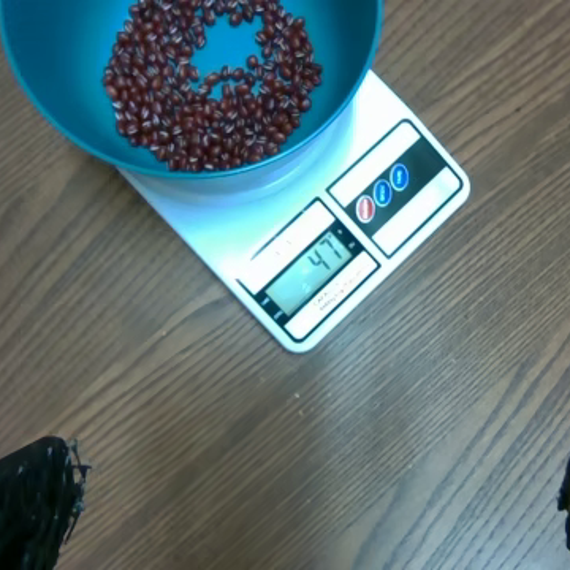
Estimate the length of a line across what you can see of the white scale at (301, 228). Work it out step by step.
True size ≈ 15.1 cm
Edges: (210, 266), (394, 95)
Size in the image = √((394 - 210)² + (266 - 95)²) = 251 px
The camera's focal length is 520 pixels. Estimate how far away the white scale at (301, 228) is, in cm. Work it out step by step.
Depth = focal length · true size / size in the image = 520 · 15.1 / 251 = 31.3 cm
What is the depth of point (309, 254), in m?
0.299
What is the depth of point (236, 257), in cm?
29.4
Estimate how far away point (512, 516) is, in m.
0.309
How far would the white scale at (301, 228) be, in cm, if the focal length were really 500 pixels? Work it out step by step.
Depth = focal length · true size / size in the image = 500 · 15.1 / 251 = 30.1 cm
